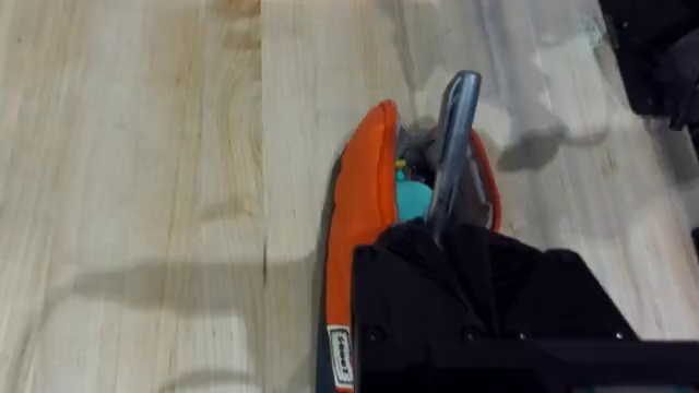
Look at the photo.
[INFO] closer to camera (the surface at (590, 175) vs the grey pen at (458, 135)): the grey pen at (458, 135)
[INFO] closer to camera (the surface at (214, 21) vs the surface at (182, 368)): the surface at (182, 368)
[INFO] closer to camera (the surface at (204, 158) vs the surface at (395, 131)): the surface at (395, 131)
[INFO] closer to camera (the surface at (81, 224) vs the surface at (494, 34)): the surface at (81, 224)
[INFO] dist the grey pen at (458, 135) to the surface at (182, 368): 0.22 m
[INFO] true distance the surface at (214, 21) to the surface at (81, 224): 0.19 m
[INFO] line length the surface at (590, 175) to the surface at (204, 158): 0.35 m
